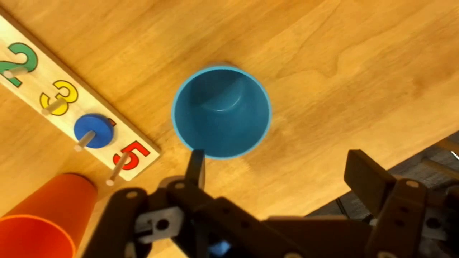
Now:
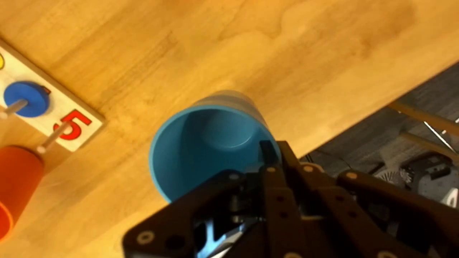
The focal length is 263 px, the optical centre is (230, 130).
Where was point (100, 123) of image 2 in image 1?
[157, 154]
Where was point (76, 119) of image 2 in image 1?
[136, 150]
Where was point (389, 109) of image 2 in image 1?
hidden
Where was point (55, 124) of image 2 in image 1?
[115, 155]
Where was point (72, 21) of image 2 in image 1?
[143, 59]
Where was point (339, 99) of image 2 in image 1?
[388, 135]
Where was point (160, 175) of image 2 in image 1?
hidden
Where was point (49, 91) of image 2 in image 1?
[115, 123]
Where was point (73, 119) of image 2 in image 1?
[133, 150]
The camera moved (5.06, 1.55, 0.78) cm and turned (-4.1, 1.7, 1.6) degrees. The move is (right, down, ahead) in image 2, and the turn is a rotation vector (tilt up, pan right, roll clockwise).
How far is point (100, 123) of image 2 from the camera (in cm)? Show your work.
In image 1: (157, 154)
Lens distortion: small
Corrected for the turn = (157, 154) rotated by (4.1, -1.7, -1.6) degrees = (149, 137)
Parallax in x = 149 − 100 = 49 px
Pixels from centre = 149 − 230 = -81 px
Depth = (focal length × move right − pixels from centre × move ahead) ÷ parallax = (263 × 5.06 − (-81) × 0.78) ÷ 49 = (1330.78 − (-63.18)) ÷ 49 = 1393.96 ÷ 49 = 28.4 cm
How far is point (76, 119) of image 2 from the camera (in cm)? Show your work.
In image 1: (136, 150)
Lens distortion: small
Corrected for the turn = (136, 150) rotated by (4.1, -1.7, -1.6) degrees = (128, 134)
Parallax in x = 128 − 76 = 52 px
Pixels from centre = 128 − 230 = -102 px
Depth = (focal length × move right − pixels from centre × move ahead) ÷ parallax = (263 × 5.06 − (-102) × 0.78) ÷ 52 = (1330.78 − (-79.56)) ÷ 52 = 1410.34 ÷ 52 = 27.1 cm
